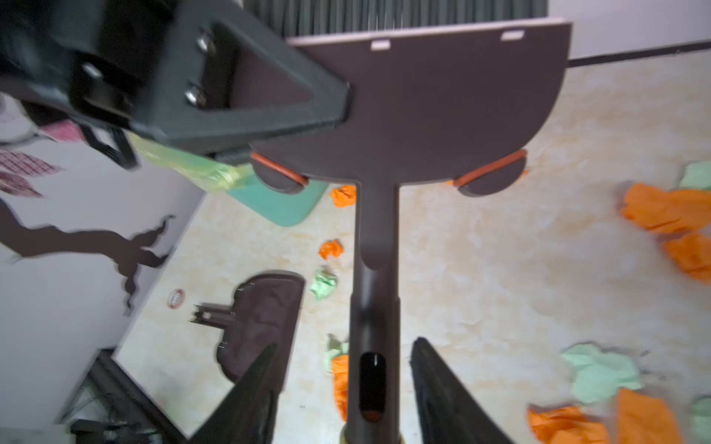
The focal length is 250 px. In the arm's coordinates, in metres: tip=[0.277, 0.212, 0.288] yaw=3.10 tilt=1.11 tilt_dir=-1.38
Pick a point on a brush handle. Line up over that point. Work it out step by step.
Brush handle: at (374, 308)
Going straight down, the gripper lands at: (352, 355)
Offset right in the picture ≈ 0.013 m
Offset up in the picture ≈ 0.016 m
Picture right, in the arm's axes = (cos(yaw), sin(yaw)) = (cos(3.10), sin(3.10)) = (-0.999, 0.042)
Picture up, in the arm's axes = (-sin(yaw), cos(yaw)) = (-0.042, -0.999)
Move = offset right × picture right + offset up × picture up = 0.013 × (-0.999, 0.042) + 0.016 × (-0.042, -0.999) = (-0.014, -0.015) m
Goal = tip + move = (0.277, 0.212) + (-0.014, -0.015) = (0.263, 0.197) m
Length of the move = √((-0.014)² + (-0.015)²) = 0.021 m
Lined up before the move (within 0.02 m)? 0.021 ≥ 0.02, so no
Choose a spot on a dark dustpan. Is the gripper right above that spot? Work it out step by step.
Dark dustpan: at (261, 319)
Going straight down, the gripper lands at: (352, 355)
Offset right in the picture ≈ -0.279 m
Offset up in the picture ≈ 0.088 m
Picture right, in the arm's axes = (cos(yaw), sin(yaw)) = (cos(3.10), sin(3.10)) = (-0.999, 0.042)
Picture up, in the arm's axes = (-sin(yaw), cos(yaw)) = (-0.042, -0.999)
Move = offset right × picture right + offset up × picture up = -0.279 × (-0.999, 0.042) + 0.088 × (-0.042, -0.999) = (0.275, -0.100) m
Goal = tip + move = (0.277, 0.212) + (0.275, -0.100) = (0.552, 0.112) m
Length of the move = √(0.275² + (-0.100)²) = 0.293 m
Lined up (within 0.02 m)? 0.293 ≥ 0.02, so no
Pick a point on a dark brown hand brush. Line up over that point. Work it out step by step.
Dark brown hand brush: at (443, 97)
Going straight down, the gripper lands at: (352, 355)
Offset right in the picture ≈ 0.058 m
Offset up in the picture ≈ 0.084 m
Picture right, in the arm's axes = (cos(yaw), sin(yaw)) = (cos(3.10), sin(3.10)) = (-0.999, 0.042)
Picture up, in the arm's axes = (-sin(yaw), cos(yaw)) = (-0.042, -0.999)
Move = offset right × picture right + offset up × picture up = 0.058 × (-0.999, 0.042) + 0.084 × (-0.042, -0.999) = (-0.061, -0.081) m
Goal = tip + move = (0.277, 0.212) + (-0.061, -0.081) = (0.216, 0.131) m
Length of the move = √((-0.061)² + (-0.081)²) = 0.101 m
Lined up before the move (within 0.02 m)? 0.101 ≥ 0.02, so no
